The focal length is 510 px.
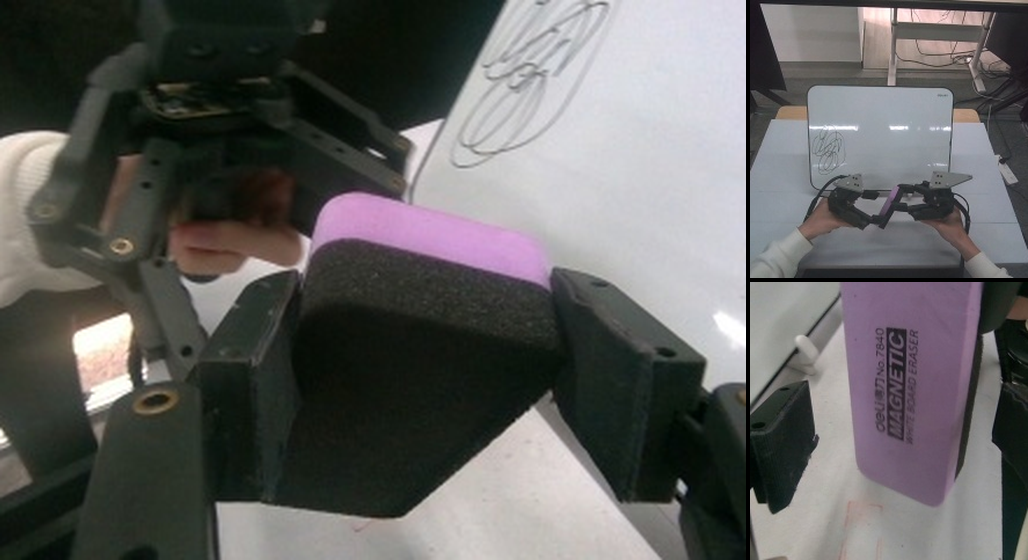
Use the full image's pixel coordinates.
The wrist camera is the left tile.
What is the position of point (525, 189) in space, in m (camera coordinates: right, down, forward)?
(0.078, -0.046, 0.258)

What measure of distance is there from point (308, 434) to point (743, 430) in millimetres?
75

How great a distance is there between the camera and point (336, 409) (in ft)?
0.321

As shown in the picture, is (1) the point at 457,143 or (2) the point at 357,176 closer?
(2) the point at 357,176

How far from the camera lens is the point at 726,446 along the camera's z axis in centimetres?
6.1

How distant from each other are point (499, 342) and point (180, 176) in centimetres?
13.0

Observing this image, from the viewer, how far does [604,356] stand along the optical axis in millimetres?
79

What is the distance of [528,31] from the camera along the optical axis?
0.290m

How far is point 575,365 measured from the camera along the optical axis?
3.40 inches

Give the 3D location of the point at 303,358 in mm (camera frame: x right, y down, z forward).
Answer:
(-12, 14, 89)

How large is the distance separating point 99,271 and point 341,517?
0.137 meters

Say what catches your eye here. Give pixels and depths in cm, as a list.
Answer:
- felt block (423, 351): 8.8 cm

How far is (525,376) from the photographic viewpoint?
0.091 m

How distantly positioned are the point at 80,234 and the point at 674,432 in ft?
0.503

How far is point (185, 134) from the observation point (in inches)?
6.92

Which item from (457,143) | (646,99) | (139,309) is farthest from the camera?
(457,143)

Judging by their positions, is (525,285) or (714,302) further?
(714,302)

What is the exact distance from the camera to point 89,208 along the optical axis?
0.505ft
